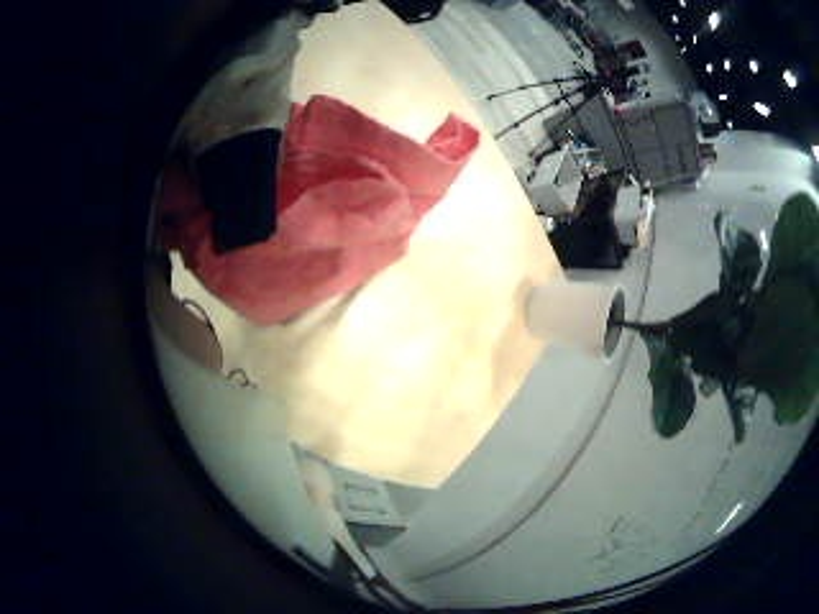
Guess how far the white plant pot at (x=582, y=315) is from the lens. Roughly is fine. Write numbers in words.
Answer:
Thirty-eight centimetres
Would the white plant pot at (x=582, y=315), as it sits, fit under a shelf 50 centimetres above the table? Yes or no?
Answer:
Yes
